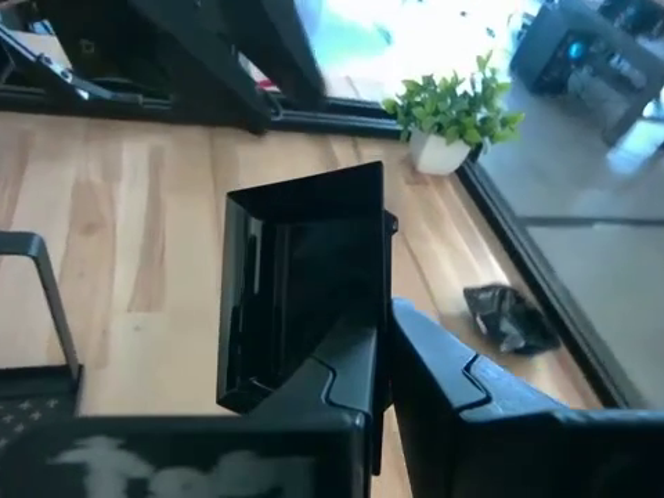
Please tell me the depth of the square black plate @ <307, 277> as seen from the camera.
13.4 cm
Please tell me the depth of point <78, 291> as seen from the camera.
38.9 cm
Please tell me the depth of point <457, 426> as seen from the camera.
6.1 cm
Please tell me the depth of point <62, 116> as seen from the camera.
53.6 cm
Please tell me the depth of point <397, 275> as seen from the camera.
49.5 cm
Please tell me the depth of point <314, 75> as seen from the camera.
13.1 cm
